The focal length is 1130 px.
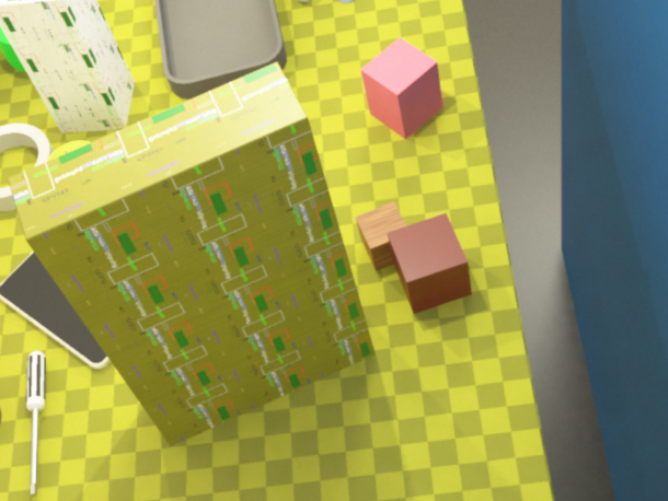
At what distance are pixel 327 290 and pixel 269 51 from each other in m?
0.42

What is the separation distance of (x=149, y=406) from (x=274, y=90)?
1.050 feet

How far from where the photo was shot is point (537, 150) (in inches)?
90.17

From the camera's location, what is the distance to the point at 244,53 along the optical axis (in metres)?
1.26

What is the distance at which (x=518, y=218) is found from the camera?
2.21 m

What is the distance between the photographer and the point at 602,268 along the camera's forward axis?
5.265 feet

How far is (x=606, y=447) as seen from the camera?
6.241ft

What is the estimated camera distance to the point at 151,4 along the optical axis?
52.39 inches

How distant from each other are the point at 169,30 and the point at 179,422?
0.52m

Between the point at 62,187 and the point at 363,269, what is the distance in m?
0.40

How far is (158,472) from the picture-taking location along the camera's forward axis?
1.00 metres

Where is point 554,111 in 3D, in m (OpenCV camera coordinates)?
(0.453, -0.287, 2.337)

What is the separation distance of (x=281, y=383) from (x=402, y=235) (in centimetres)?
17.1

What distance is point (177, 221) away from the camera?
0.78 m

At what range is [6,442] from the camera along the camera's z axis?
3.418ft

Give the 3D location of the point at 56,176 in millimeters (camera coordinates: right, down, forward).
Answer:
(-187, -50, 757)

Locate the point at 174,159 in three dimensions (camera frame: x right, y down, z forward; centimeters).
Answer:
(-10.6, -6.1, 74.8)
